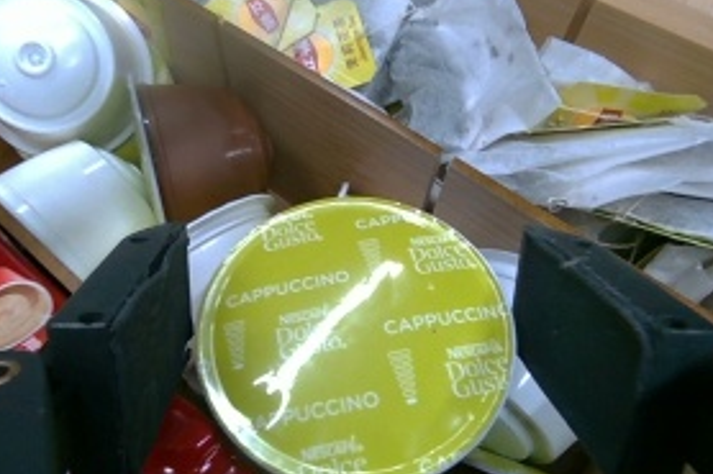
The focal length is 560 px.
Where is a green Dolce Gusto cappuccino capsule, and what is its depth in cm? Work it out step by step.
Pixel: (355, 339)
Edge pixels: (201, 315), (508, 376)
Span in the image = sqrt((508 - 201)^2 + (376 - 315)^2) = 313 px
True span: about 5.1 cm
Depth = focal length * true span / span in the image = 560 * 5.1 / 313 = 9.1 cm
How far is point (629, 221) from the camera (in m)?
0.116
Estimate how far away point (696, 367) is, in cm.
6.0
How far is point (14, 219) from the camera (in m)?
0.116
